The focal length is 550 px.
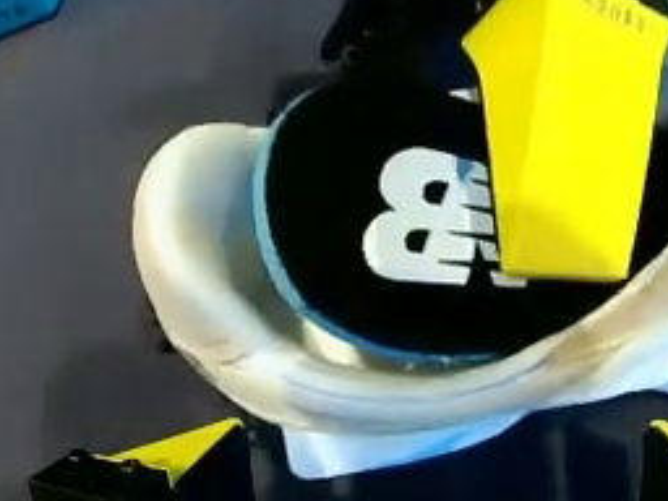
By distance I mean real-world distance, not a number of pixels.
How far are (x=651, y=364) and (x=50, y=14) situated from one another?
0.409 m

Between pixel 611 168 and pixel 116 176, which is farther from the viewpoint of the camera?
pixel 116 176

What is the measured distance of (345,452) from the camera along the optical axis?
0.168 m

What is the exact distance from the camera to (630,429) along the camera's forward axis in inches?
6.65

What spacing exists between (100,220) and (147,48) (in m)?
0.111

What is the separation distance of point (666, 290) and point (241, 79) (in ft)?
0.758

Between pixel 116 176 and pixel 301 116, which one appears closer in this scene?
pixel 301 116

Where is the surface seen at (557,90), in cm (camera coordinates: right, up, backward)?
(3.1, 2.3, -7.0)

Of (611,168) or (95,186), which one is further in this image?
(95,186)

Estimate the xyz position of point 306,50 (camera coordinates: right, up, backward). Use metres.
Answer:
(-0.017, 0.101, -0.269)

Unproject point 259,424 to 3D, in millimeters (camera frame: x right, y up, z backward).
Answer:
(-29, -63, -197)

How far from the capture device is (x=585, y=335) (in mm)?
98

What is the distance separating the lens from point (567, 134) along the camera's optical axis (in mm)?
72

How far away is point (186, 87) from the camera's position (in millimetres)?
275

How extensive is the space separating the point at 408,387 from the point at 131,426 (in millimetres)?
144

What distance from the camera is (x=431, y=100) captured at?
13.0cm

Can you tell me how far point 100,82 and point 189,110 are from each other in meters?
0.074

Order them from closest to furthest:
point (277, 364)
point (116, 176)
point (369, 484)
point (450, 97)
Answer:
1. point (277, 364)
2. point (450, 97)
3. point (369, 484)
4. point (116, 176)

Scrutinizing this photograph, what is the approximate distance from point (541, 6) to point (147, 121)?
0.240 m

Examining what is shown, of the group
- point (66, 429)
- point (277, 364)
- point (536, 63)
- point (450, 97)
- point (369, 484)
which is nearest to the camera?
point (536, 63)

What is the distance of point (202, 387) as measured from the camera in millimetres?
207

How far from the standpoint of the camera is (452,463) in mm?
179

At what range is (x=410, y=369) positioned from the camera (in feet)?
0.382
